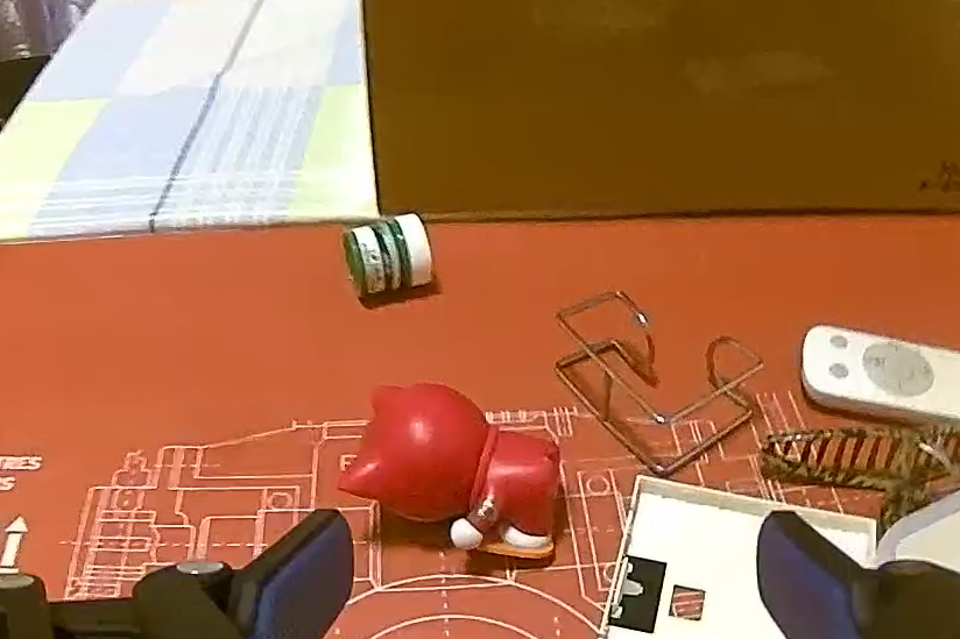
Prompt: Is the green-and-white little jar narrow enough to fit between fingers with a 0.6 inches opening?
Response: Nope

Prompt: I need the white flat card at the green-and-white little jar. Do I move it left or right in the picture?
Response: left

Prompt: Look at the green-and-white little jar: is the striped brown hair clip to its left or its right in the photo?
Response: right

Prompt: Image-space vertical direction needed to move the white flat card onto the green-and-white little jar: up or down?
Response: up

